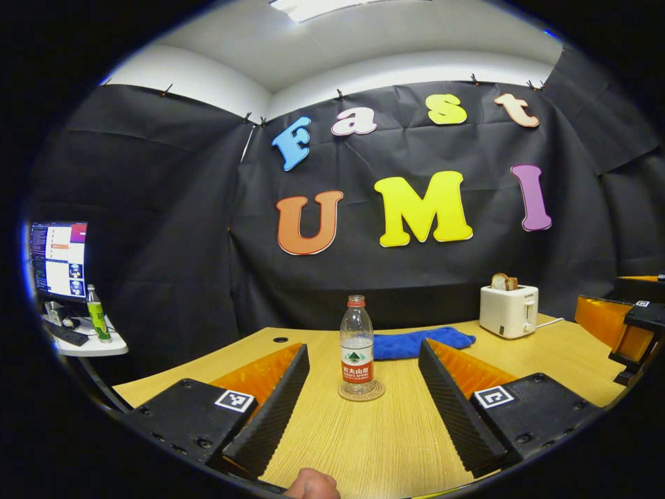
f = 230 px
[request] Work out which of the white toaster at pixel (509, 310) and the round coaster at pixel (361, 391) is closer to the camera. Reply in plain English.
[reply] The round coaster is nearer the lens.
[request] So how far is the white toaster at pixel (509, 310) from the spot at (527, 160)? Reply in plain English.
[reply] 74.7cm or so.
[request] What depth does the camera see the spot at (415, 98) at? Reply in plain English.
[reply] Estimated at 80.5cm.
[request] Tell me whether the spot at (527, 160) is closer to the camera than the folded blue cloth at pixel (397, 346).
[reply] no
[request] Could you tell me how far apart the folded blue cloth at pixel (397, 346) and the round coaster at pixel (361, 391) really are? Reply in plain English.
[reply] I'd say 20.7cm.
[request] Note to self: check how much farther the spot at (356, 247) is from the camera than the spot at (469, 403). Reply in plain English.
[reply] About 71.5cm.
